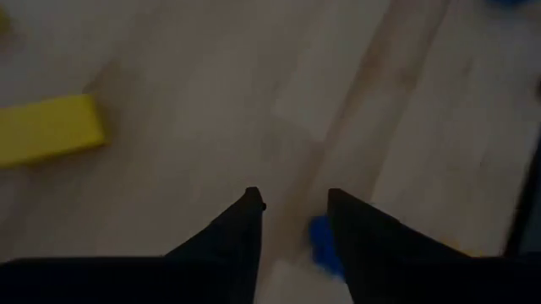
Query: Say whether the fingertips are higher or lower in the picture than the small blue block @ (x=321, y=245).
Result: Higher.
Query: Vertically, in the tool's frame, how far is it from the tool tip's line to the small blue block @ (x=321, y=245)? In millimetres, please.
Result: Down by 55 millimeters.
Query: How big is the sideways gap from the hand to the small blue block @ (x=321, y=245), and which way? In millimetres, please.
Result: Right by 20 millimeters.
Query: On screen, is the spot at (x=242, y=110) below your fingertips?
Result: No.
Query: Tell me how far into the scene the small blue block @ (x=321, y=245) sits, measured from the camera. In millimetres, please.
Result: Around 169 millimeters.
